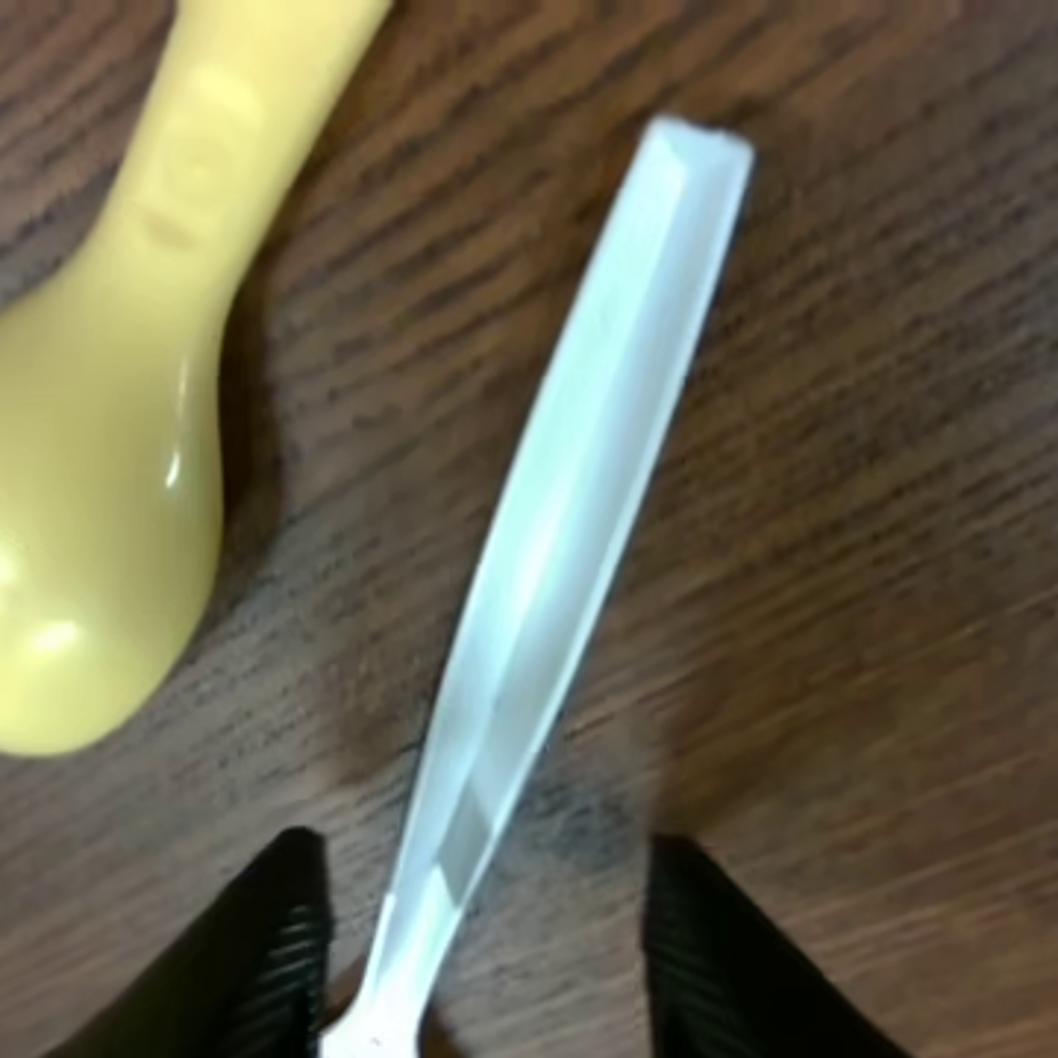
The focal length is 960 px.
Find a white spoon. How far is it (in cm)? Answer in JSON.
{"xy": [627, 342], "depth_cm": 7.8}
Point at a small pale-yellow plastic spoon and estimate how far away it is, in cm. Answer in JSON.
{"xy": [33, 459], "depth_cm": 7.8}
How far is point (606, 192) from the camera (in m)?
0.075
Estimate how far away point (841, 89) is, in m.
0.071
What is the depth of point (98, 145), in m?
0.078
